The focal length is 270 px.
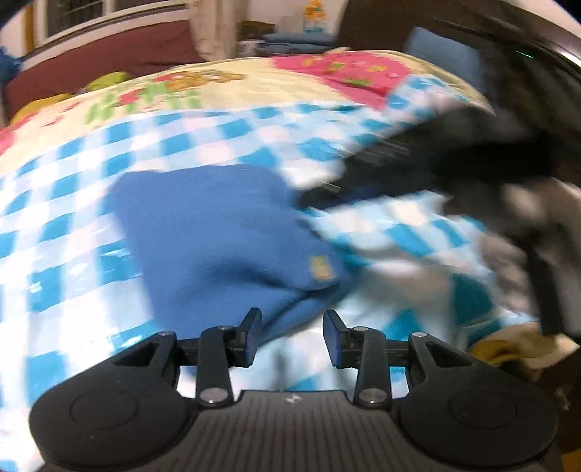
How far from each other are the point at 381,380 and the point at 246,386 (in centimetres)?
14.8

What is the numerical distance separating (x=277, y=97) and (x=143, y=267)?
59.9 centimetres

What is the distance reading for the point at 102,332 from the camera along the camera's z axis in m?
0.20

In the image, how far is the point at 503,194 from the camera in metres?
0.11

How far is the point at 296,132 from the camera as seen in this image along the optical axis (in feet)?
1.48

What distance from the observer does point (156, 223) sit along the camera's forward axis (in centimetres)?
25.3

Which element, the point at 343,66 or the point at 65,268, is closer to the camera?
the point at 65,268

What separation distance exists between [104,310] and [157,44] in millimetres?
2053

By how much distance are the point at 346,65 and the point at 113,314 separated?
3.133 feet

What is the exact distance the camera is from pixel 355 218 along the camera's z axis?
1.059ft

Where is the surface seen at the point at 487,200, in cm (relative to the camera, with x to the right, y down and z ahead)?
(11.3, -3.0, 12.5)

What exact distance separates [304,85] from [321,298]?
2.429 feet

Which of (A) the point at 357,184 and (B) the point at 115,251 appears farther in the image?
(B) the point at 115,251

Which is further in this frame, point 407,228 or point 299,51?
point 299,51

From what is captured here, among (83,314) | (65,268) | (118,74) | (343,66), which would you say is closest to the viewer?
(83,314)

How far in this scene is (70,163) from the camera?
0.36 metres

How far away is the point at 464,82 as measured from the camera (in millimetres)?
598

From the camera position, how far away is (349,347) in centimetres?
10.0

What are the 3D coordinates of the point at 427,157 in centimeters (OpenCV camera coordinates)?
(6.8, -4.8, 11.8)

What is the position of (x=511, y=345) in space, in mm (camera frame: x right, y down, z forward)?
(207, 88, 181)

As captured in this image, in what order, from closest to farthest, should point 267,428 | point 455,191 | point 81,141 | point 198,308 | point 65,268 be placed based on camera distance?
1. point 267,428
2. point 455,191
3. point 198,308
4. point 65,268
5. point 81,141

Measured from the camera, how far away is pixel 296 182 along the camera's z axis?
1.184 ft

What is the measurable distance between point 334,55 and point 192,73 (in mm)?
546
